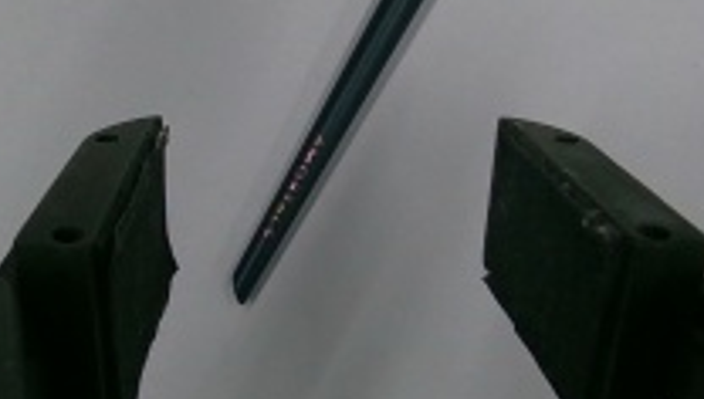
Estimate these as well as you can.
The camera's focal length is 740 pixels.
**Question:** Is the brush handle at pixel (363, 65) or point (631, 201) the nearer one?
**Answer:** Should be point (631, 201).

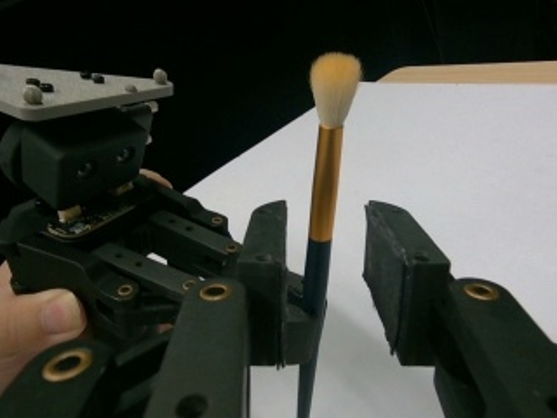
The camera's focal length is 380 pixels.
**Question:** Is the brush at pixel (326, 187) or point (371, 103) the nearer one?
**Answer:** Should be the brush at pixel (326, 187).

